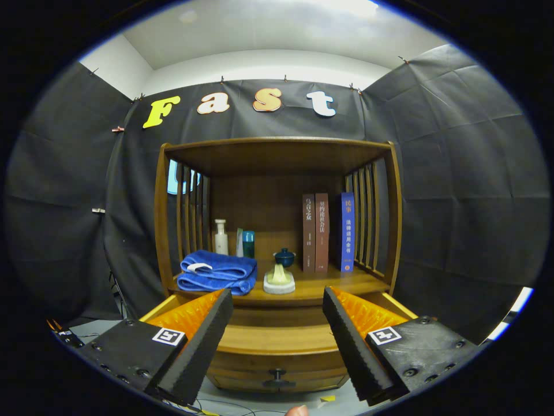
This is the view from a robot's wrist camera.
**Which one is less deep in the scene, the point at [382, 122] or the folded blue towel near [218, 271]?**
the folded blue towel near [218, 271]

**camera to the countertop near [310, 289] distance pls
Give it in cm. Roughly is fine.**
41 cm

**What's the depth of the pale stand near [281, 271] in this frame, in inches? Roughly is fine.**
16 in

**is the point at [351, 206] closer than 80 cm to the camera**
yes

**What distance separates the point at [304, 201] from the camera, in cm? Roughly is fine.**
56 cm

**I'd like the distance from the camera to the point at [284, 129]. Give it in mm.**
1095 mm

